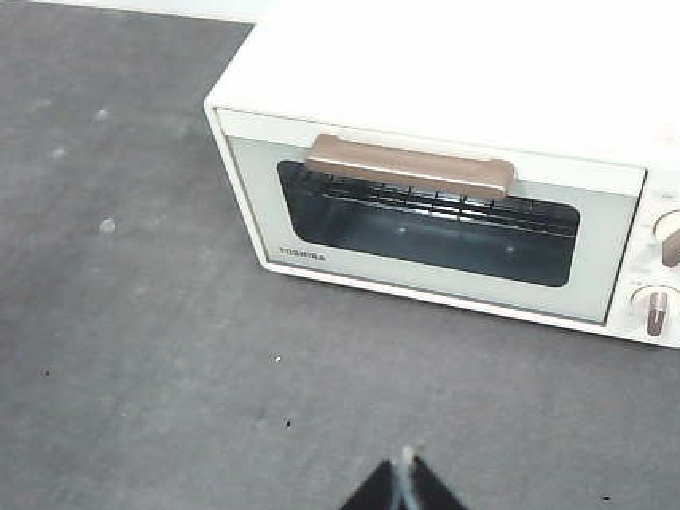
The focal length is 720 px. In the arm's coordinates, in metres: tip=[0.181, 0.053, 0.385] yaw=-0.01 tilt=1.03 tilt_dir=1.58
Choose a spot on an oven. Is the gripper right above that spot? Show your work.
Oven: pixel (507, 163)
Where the gripper would land: below the image
Error right in the image ≈ 0.058 m
Error up in the image ≈ 0.303 m
Image right, in the arm's axes = (cos(yaw), sin(yaw)) = (cos(-0.01), sin(-0.01)) = (1.000, -0.010)
Image up, in the arm's axes = (-sin(yaw), cos(yaw)) = (0.010, 1.000)
Move = error right × image right + error up × image up = 0.058 × (1.000, -0.010) + 0.303 × (0.010, 1.000) = (0.061, 0.302) m
Goal = tip + move = (0.181, 0.053) + (0.061, 0.302) = (0.242, 0.355) m
Length of the move = √(0.061² + 0.302²) = 0.308 m
Lined up (within 0.02 m)? 0.308 ≥ 0.02, so no
